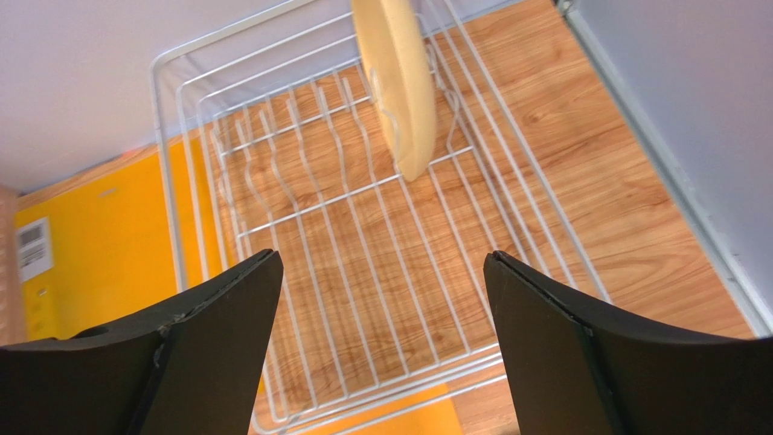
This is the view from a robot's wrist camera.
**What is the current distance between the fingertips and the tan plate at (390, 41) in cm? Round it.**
around 18 cm

